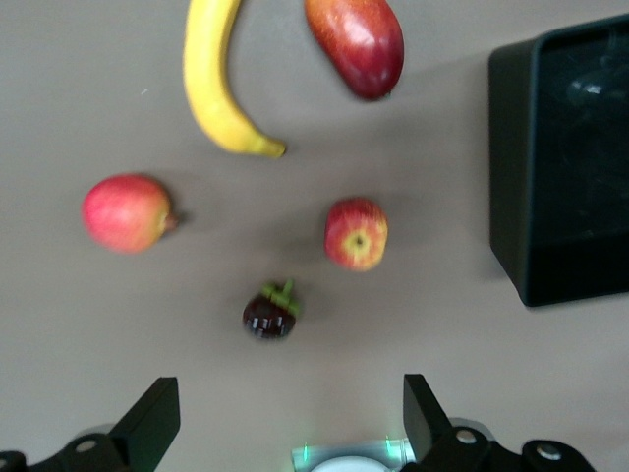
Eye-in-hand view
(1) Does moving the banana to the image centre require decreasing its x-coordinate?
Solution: no
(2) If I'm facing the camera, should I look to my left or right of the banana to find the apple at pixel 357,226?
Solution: left
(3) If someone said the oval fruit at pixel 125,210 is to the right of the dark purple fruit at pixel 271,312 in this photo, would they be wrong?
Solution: yes
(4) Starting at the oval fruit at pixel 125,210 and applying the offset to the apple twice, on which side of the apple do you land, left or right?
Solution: right
